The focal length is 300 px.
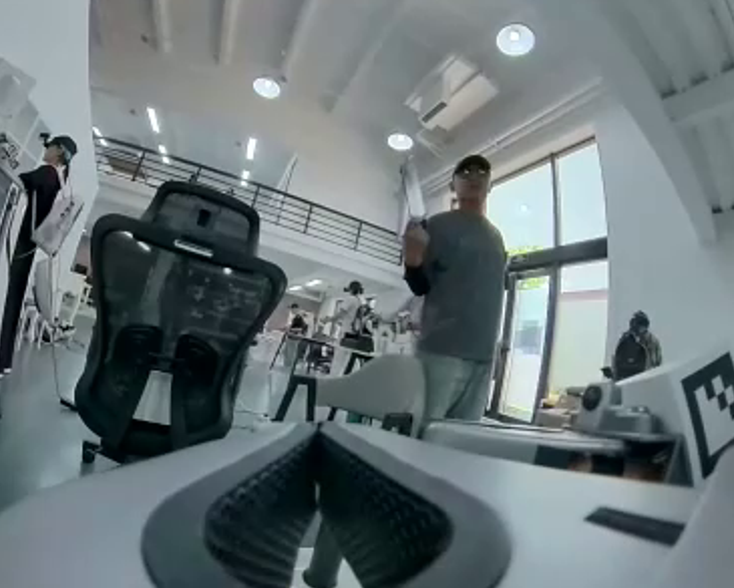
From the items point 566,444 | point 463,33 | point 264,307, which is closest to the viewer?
point 566,444

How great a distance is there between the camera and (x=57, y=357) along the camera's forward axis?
1.85m

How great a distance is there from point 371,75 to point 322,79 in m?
1.02

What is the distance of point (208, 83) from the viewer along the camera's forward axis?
5006mm

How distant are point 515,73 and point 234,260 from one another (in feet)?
18.82

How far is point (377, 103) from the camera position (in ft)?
18.52

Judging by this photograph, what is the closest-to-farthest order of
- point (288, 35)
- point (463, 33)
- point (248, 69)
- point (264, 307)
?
1. point (264, 307)
2. point (463, 33)
3. point (288, 35)
4. point (248, 69)

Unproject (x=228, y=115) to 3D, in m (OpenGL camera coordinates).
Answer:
(-2.875, 3.833, -5.416)

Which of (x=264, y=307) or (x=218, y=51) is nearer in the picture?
(x=264, y=307)

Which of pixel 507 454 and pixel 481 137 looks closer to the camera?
pixel 507 454

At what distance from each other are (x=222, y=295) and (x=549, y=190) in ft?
17.45

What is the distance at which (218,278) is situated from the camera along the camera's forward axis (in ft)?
2.34

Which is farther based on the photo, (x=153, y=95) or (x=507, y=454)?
(x=153, y=95)

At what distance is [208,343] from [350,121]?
22.133 feet

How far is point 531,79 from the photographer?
4.11 meters

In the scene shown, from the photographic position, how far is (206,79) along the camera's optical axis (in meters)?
4.96

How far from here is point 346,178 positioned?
6.67 metres

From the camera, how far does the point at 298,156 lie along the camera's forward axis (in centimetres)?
612.5

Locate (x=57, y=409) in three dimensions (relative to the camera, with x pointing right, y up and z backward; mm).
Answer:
(-1687, -693, -1122)

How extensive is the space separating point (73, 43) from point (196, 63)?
14.547 ft

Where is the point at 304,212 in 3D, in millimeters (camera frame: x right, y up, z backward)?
(-1329, 1774, -6316)

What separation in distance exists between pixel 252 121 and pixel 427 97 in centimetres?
366.6

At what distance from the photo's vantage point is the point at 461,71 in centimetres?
409.5
